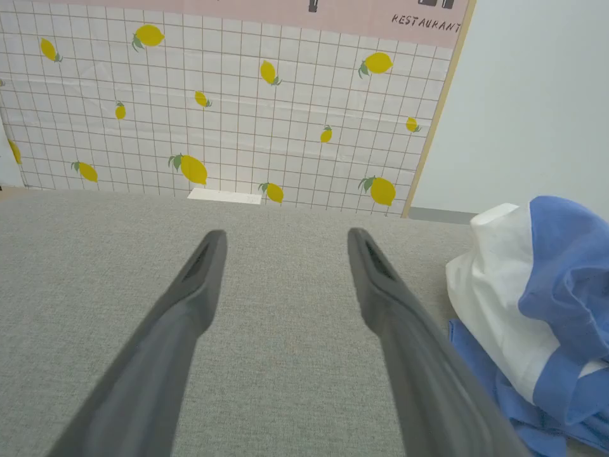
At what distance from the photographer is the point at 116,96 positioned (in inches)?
31.19

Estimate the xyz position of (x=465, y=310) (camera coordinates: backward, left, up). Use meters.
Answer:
(-0.267, -0.132, -0.067)

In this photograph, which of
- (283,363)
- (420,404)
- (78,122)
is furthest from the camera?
(78,122)

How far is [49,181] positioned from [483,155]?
146.6cm

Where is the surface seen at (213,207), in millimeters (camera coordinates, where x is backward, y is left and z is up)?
(-425, 129, 30)

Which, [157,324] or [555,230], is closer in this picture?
[157,324]

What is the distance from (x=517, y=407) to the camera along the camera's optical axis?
216 millimetres

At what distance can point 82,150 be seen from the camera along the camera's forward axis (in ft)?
2.837

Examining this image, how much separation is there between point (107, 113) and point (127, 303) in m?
0.798

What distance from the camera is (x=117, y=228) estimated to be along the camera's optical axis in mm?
343

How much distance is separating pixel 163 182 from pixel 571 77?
1.327 metres

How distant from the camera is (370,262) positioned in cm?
9.1

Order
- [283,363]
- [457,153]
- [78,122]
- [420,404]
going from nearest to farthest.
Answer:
1. [420,404]
2. [283,363]
3. [78,122]
4. [457,153]

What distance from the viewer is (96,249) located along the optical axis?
0.305 meters

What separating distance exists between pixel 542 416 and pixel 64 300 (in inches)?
14.49

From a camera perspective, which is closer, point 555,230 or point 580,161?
point 555,230

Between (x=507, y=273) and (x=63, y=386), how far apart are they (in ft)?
1.067

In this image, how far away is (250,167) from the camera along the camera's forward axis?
922 millimetres

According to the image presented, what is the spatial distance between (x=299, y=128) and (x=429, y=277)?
0.643 meters

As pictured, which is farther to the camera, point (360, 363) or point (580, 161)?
point (580, 161)

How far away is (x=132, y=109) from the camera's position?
0.813 metres

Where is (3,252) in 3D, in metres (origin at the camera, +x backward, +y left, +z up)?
(-0.284, 0.311, -0.025)

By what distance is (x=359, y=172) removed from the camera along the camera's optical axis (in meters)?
0.948
